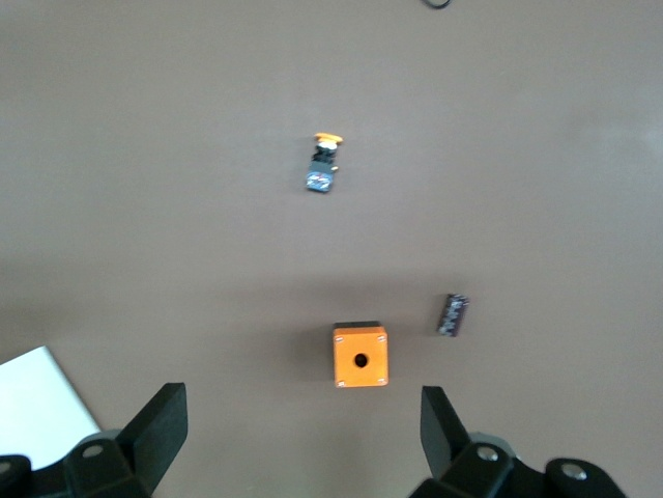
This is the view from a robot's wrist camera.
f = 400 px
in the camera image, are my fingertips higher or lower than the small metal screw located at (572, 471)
higher

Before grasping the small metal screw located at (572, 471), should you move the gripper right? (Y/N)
Y

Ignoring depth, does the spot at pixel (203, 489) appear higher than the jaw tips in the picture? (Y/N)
N

